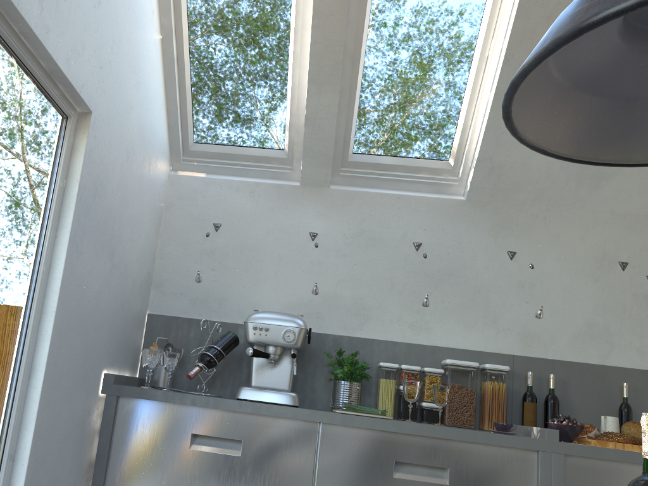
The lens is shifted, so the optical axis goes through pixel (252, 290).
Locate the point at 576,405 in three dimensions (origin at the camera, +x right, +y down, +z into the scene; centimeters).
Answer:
(172, 62, 297)

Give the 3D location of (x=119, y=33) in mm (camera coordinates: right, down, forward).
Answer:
(-591, -1135, 2450)

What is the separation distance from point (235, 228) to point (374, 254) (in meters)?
0.84

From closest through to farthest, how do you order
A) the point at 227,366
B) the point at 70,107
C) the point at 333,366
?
the point at 70,107, the point at 333,366, the point at 227,366

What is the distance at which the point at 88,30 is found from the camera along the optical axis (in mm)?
2149

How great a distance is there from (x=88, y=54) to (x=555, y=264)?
2658 millimetres

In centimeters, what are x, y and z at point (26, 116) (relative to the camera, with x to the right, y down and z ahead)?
(-78, -60, 191)

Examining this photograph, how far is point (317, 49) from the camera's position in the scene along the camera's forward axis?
2.89 m

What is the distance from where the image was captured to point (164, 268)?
332 cm

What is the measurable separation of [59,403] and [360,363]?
4.96 feet

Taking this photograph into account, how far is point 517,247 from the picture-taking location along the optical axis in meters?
3.18

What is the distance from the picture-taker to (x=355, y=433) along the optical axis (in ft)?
8.29

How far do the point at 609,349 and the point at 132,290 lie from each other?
261 centimetres

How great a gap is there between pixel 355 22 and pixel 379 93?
0.43m

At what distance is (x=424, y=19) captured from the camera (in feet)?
9.50

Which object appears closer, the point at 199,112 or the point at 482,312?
the point at 482,312

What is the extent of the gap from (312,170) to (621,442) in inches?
81.7

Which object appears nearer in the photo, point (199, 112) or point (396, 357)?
point (396, 357)

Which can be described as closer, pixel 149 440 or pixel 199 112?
pixel 149 440

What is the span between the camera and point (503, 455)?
246cm

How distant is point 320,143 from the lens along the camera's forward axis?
10.5 feet

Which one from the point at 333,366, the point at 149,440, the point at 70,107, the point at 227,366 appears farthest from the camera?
the point at 227,366

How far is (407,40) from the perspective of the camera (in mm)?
2964
